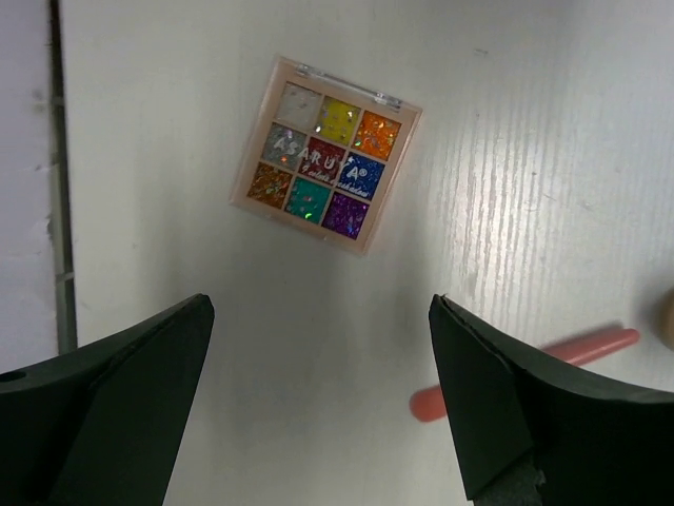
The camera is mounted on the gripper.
[request] Looking at this photo, is point (x=469, y=433) farther from the camera than the multicolour palette near (x=326, y=155)?
[reply] no
[request] What distance separates point (x=38, y=252) from the camera? A rough figure will do.
[reply] about 9 inches
[request] Kindly provide the distance between point (x=295, y=100) and the multicolour palette near (x=326, y=155). A rough figure will do.
[reply] about 1 inch
[request] What's the spatial distance between point (x=38, y=252) and point (x=469, y=433)? A rough figure will do.
[reply] about 9 inches
